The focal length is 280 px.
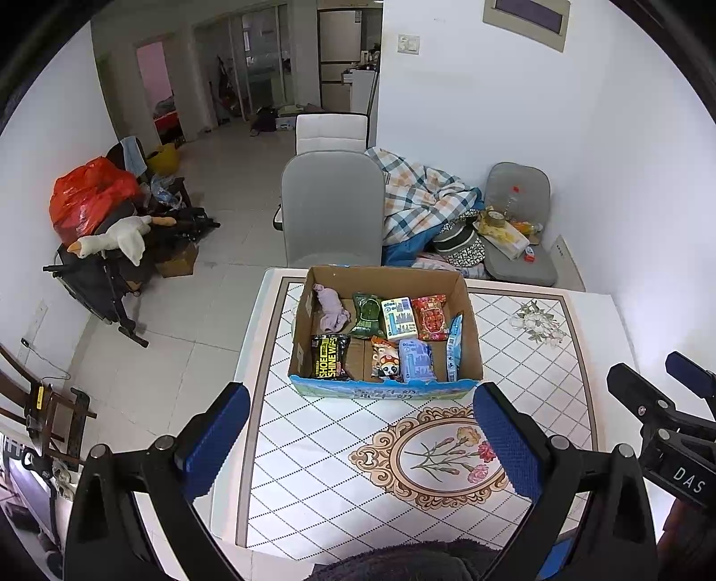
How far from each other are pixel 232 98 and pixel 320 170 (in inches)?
172.46

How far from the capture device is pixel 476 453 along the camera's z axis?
444mm

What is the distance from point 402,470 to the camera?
0.433 metres

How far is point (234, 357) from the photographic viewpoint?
4.241 feet

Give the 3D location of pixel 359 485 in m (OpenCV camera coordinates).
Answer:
(-0.002, 0.327, 0.416)

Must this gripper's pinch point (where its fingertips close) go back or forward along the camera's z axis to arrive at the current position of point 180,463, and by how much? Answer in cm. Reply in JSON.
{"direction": "back", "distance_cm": 7.2}

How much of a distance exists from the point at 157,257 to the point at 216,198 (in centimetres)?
87.8

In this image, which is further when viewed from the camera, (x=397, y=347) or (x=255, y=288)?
(x=255, y=288)

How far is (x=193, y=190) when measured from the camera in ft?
7.316

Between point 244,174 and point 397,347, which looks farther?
point 244,174

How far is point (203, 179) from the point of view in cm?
234.4

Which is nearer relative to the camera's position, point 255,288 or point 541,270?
point 541,270

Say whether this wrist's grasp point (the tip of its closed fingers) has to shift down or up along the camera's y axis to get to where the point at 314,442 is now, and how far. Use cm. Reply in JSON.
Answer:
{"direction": "down", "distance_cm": 22.4}

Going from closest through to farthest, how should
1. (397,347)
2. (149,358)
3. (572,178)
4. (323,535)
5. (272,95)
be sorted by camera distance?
1. (323,535)
2. (397,347)
3. (572,178)
4. (149,358)
5. (272,95)

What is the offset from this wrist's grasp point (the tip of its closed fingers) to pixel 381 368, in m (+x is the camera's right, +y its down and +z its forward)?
(0.041, 0.085, 0.375)

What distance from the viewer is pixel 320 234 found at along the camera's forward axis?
102.3 cm

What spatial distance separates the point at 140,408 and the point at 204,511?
27.62 inches

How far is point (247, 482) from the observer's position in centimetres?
40.4

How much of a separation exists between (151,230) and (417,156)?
163.1 centimetres

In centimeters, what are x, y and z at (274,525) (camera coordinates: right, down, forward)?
(-15.5, 40.3, 36.1)

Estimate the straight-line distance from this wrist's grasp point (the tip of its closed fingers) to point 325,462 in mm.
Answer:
407

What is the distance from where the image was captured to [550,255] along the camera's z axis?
3.800 feet

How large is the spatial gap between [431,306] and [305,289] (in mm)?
271

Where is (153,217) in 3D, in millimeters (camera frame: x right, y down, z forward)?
(-1312, -551, 1309)

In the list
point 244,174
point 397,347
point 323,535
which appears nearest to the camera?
point 323,535

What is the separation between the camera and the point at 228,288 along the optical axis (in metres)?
1.545

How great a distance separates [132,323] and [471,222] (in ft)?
6.484
